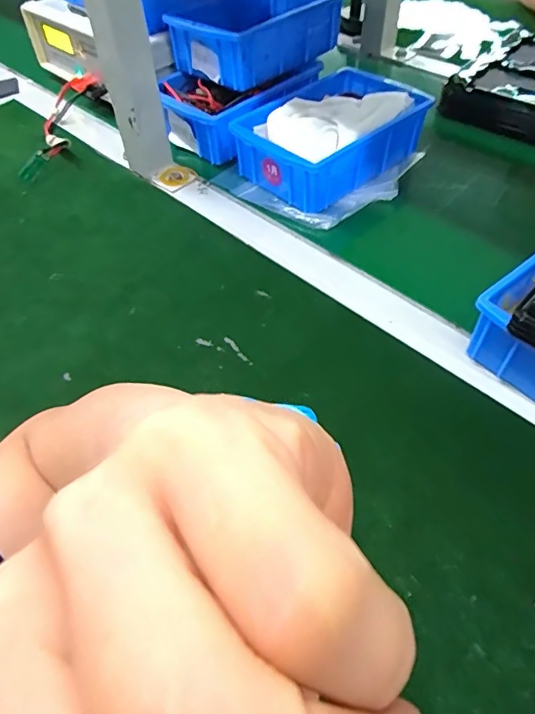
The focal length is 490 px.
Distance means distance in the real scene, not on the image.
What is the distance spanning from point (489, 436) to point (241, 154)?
38.6 cm

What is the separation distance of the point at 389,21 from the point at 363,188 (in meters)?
0.363

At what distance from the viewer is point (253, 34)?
518 millimetres

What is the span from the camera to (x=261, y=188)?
0.558 metres

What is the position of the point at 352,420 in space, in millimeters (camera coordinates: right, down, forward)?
(63, 47, 372)

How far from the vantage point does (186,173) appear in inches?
22.41

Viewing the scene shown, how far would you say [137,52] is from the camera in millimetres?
478

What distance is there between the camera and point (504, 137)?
635 millimetres

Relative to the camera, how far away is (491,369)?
1.281ft

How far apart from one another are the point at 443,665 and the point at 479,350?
217 millimetres

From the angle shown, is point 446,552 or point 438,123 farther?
point 438,123

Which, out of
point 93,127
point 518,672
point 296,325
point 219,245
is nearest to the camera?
point 518,672

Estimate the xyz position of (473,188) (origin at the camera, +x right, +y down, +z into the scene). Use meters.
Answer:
(0.230, -0.188, 0.551)

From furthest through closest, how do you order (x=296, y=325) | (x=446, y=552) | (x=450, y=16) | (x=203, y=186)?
(x=450, y=16)
(x=203, y=186)
(x=296, y=325)
(x=446, y=552)

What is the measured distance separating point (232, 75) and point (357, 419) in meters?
0.420

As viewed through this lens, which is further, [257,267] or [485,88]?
[485,88]

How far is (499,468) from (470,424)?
0.037 m

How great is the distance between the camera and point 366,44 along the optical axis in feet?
2.452

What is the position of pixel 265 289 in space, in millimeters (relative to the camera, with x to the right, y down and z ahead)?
(-2, -64, 456)

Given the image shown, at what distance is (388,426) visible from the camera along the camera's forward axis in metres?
0.369

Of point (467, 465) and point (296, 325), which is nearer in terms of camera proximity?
point (467, 465)

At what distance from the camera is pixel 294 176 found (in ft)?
1.628

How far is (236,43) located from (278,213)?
0.189 meters
